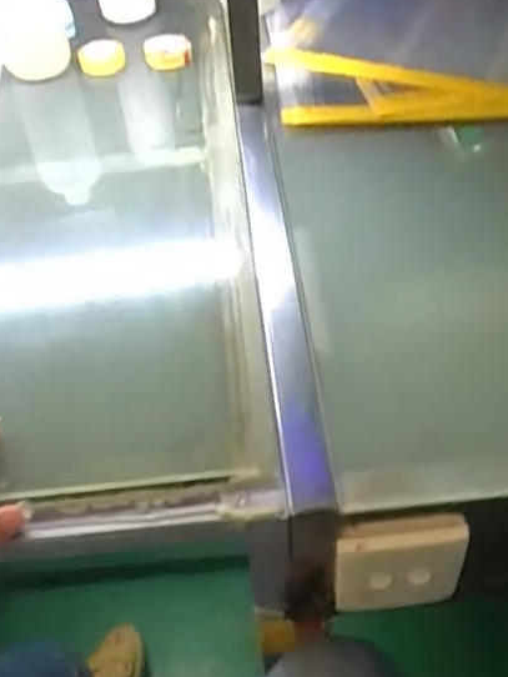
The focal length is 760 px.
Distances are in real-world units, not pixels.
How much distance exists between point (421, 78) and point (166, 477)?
535mm

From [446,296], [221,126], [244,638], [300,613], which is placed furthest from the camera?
[244,638]

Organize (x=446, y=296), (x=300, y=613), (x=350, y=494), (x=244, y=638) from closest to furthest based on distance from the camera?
(x=350, y=494)
(x=300, y=613)
(x=446, y=296)
(x=244, y=638)

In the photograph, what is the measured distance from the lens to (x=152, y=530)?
1.613ft

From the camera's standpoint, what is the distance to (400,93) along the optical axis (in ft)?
2.691

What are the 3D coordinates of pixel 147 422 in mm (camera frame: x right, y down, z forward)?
(-137, 110, 978)

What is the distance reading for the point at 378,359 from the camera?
582 mm

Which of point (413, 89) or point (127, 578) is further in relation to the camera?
point (127, 578)

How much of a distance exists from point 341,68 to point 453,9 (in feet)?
0.625

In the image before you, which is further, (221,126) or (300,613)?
(221,126)

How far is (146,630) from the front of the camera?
122.4cm

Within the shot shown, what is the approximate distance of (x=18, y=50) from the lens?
89.2 cm

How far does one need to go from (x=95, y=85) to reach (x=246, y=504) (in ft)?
1.914

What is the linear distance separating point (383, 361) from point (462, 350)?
0.308 ft

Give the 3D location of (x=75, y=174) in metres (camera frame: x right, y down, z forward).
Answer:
(-0.185, -0.167, 0.825)

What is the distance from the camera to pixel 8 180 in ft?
2.501

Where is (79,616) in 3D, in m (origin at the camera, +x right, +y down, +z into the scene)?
(-0.293, 0.465, 1.231)

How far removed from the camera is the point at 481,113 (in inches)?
31.06

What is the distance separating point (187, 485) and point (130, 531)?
1.89 inches

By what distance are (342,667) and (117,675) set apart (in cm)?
63.9

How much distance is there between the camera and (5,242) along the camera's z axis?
87.7 centimetres

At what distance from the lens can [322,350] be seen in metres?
0.575

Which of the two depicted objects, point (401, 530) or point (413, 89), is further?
point (413, 89)
